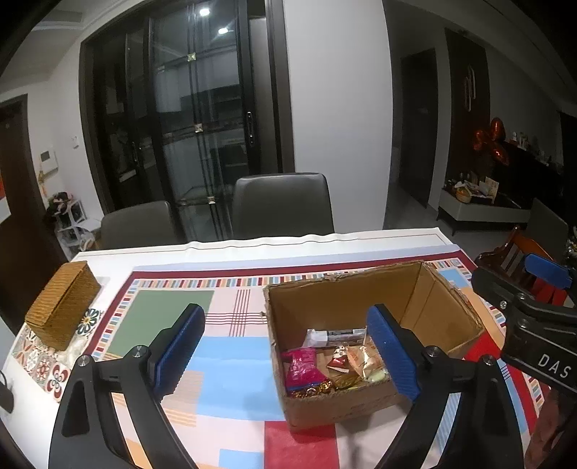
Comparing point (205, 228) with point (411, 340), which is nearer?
point (411, 340)

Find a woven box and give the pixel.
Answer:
(63,305)

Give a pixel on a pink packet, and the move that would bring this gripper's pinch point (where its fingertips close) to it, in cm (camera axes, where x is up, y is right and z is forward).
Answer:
(303,368), offset (-13.8, 2.5, 14.8)

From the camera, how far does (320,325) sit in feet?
1.014

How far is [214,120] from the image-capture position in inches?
46.12

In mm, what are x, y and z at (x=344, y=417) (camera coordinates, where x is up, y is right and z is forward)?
(-209, 71, 203)

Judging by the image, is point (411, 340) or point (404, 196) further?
point (404, 196)

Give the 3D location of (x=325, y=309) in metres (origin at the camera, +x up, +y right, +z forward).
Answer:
(-0.088, 0.054, 0.293)

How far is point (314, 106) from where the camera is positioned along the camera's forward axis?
1.035 metres

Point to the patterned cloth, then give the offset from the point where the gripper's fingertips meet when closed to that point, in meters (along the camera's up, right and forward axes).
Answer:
[170,310], offset (-0.107, -0.252, 0.291)

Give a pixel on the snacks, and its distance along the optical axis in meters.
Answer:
[335,364], 0.289 meters

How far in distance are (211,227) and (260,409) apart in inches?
59.37

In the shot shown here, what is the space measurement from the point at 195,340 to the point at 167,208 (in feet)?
2.427

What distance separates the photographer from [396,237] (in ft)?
2.002

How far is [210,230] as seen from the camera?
5.348 ft

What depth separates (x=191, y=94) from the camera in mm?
1062

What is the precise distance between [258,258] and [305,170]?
843mm

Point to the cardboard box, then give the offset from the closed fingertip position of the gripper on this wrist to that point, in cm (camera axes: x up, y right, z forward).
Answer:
[447, 303], offset (-4.2, 21.5, 10.0)

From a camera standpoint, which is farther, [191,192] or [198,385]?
[191,192]

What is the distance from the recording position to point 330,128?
43.33 inches

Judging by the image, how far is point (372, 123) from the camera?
106.8cm

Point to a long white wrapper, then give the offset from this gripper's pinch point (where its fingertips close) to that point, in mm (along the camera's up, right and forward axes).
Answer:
(335, 336), offset (-101, 75, 177)

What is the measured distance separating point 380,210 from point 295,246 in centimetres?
100.8
